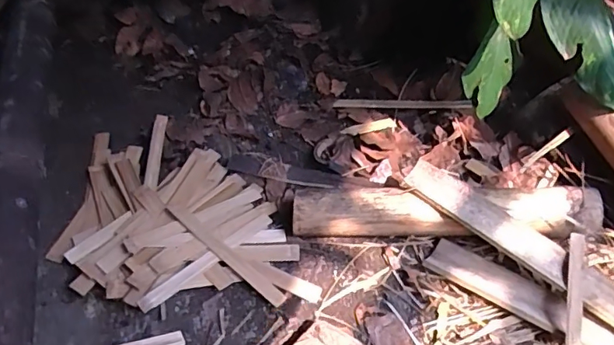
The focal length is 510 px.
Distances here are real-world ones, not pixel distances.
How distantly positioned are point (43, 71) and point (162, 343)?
702mm

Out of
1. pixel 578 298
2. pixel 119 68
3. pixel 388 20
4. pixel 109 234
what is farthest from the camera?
pixel 119 68

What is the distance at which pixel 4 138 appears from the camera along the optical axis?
858 millimetres

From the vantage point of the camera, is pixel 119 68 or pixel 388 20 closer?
pixel 388 20

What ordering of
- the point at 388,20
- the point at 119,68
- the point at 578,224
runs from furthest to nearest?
the point at 119,68
the point at 388,20
the point at 578,224

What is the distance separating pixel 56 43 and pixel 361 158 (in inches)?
31.23

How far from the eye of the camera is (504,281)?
0.702 meters

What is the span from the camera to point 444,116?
96.0 cm

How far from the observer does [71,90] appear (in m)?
1.071

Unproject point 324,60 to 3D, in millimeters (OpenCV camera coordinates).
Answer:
(38, -244, 1103)

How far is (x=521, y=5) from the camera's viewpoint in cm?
64.3

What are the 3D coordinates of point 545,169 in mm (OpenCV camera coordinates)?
(379, -6, 808)

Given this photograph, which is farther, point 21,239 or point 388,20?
point 388,20

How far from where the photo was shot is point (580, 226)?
0.698 m

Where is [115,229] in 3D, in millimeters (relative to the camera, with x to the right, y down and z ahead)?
(-293, 87, 784)

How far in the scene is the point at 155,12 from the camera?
1.350 metres

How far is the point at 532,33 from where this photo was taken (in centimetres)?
82.2

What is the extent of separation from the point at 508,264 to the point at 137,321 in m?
0.532

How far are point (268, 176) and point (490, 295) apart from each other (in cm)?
39.1

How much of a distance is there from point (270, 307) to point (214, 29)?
32.48 inches

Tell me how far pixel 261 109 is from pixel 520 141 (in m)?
0.485

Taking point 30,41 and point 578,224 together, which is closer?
point 578,224

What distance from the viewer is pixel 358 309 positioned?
2.289ft
